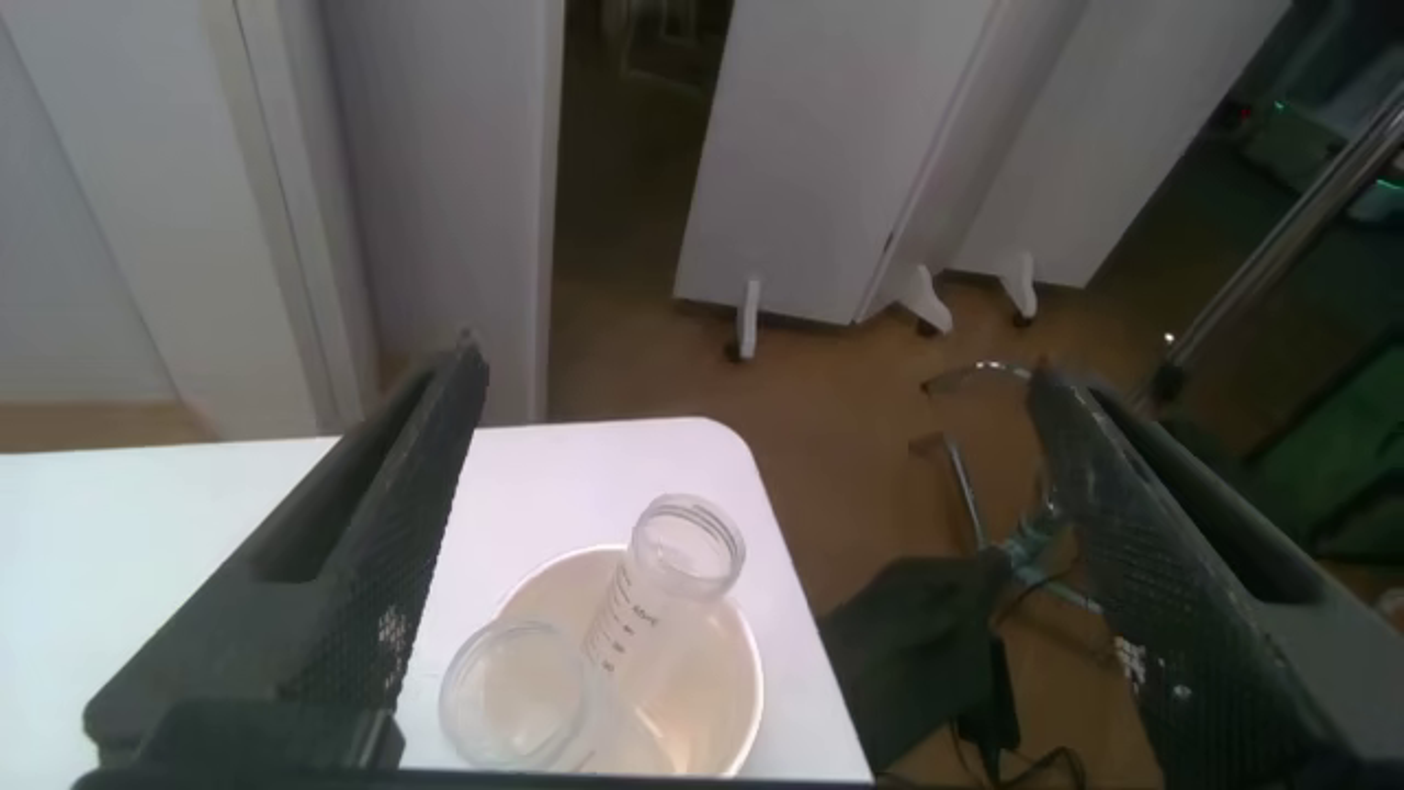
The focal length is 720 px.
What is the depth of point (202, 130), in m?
0.66
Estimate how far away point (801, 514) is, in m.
1.22
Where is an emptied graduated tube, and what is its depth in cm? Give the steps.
Position in the image: (685, 556)
Opposite edges: (624, 559), (698, 623)
Size in the image = √((698 − 624)² + (623 − 559)²) = 98 px
True size ≈ 2.8 cm
Distance = focal length × true size ÷ size in the image = 720 × 2.8 ÷ 98 = 20.6 cm
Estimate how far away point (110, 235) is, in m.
0.86
